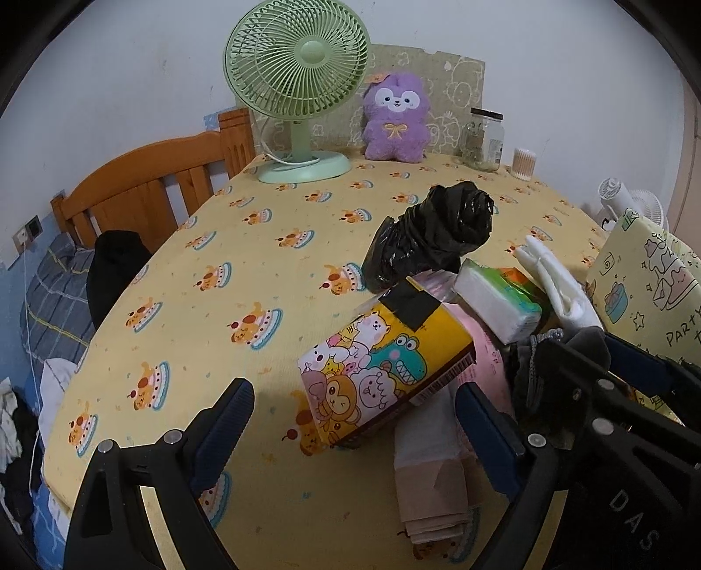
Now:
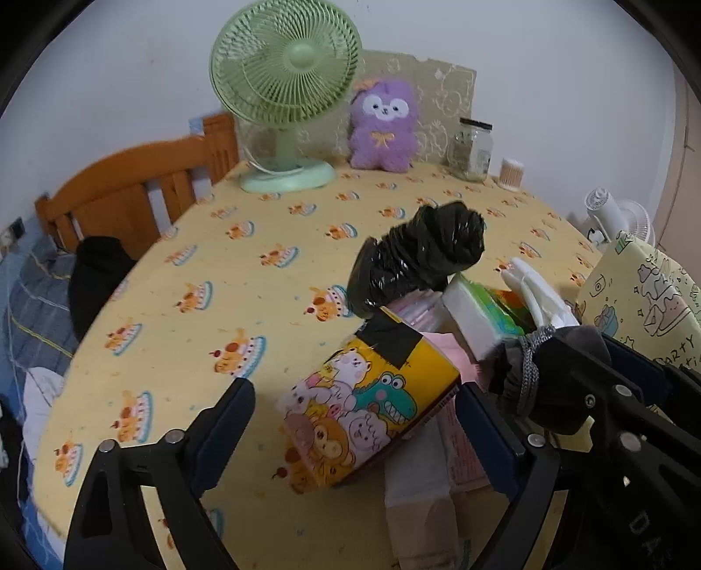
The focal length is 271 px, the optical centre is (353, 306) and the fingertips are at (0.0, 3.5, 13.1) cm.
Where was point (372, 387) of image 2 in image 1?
[387, 347]
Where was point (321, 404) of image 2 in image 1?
[338, 362]
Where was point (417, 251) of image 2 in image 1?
[425, 229]
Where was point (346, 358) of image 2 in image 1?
[368, 320]
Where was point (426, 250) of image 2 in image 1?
[434, 229]
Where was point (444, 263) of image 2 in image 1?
[450, 243]
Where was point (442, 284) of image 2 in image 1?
[453, 265]
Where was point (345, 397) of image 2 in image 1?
[361, 357]
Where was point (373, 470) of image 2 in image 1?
[381, 432]
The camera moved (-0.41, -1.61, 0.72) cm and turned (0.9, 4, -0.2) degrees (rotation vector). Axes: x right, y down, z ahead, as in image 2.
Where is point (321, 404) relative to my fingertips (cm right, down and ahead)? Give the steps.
In image 1: (338, 362)
Lens distortion: too large to triangulate
Estimated depth ≈ 11.5 cm
Right of the camera = (x - centre x) × depth / focal length = (321 - 353) × 11.5 / 271 = -1.4 cm
Down from the camera = (y - centre y) × depth / focal length = (404 - 306) × 11.5 / 271 = 4.2 cm
From the fingertips = (right, down, depth) - fingertips = (-1.4, 4.2, 11.5) - (0.0, 3.5, 13.1) = (-1.4, 0.7, -1.6) cm
Is that point where the fingertips would close? yes
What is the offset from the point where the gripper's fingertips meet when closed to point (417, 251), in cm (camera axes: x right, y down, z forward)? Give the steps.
In image 1: (425, 229)
Lens distortion: too large to triangulate
Estimated depth ≈ 15.2 cm
Right of the camera ≈ 3.7 cm
Down from the camera ≈ -3.2 cm
From the fingertips = (right, down, depth) - fingertips = (3.7, -3.2, 15.2) - (0.0, 3.5, 13.1) = (3.7, -6.7, 2.1) cm
Is that point where the fingertips would close? no
